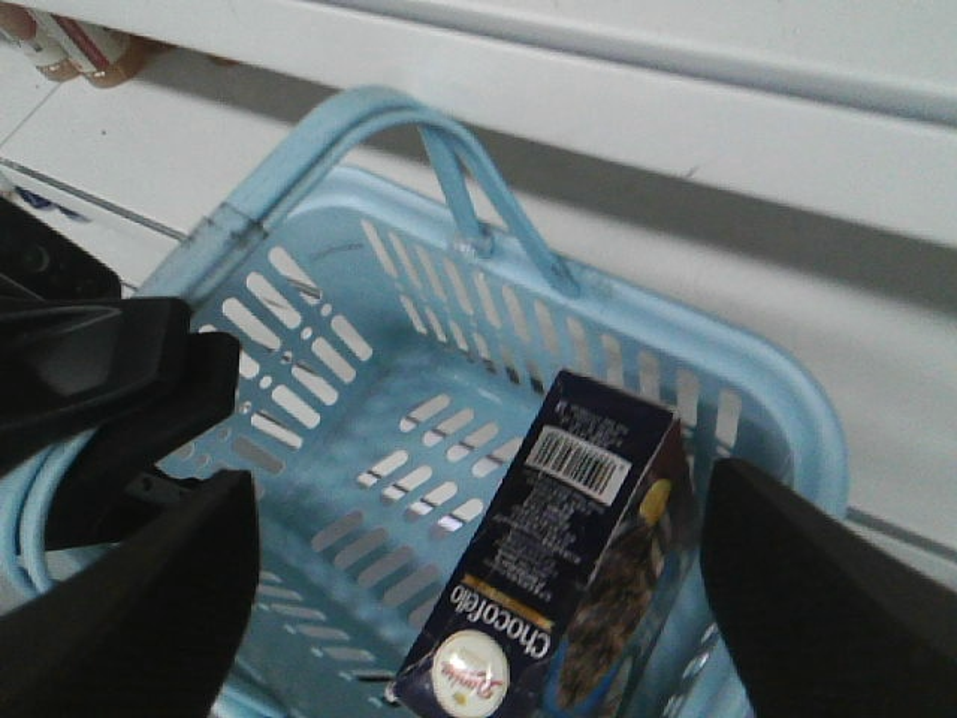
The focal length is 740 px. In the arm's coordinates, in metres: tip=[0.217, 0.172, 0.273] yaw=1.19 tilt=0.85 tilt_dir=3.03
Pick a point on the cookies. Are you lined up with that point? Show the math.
Cookies: at (576, 525)
Where the gripper would land if lowered vertically: (578, 597)
Error right in the image ≈ 0.001 m
Error up in the image ≈ 0.020 m
Image right, in the arm's axes = (cos(yaw), sin(yaw)) = (cos(1.19), sin(1.19)) = (0.372, 0.928)
Image up, in the arm's axes = (-sin(yaw), cos(yaw)) = (-0.928, 0.372)
Move = error right × image right + error up × image up = 0.001 × (0.372, 0.928) + 0.020 × (-0.928, 0.372) = (-0.018, 0.008) m
Goal = tip + move = (0.217, 0.172) + (-0.018, 0.008) = (0.199, 0.180) m
Length of the move = √((-0.018)² + 0.008²) = 0.01970 m
Lined up (within 0.02 m)? 0.01970 < 0.02, so yes
